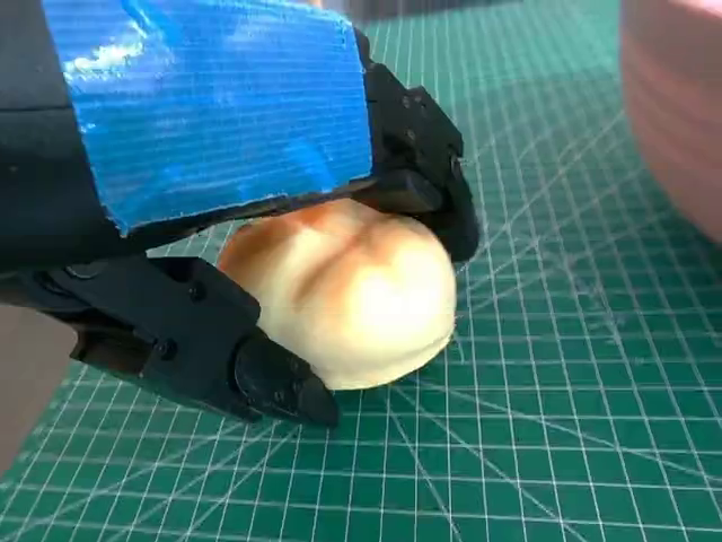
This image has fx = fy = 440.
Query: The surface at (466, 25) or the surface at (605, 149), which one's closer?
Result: surface at (605, 149)
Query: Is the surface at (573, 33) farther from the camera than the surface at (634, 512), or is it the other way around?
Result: surface at (573, 33)
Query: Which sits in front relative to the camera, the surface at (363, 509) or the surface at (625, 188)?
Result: surface at (363, 509)
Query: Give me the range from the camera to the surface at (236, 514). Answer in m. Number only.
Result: 0.129
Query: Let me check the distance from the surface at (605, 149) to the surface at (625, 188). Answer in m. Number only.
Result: 0.029
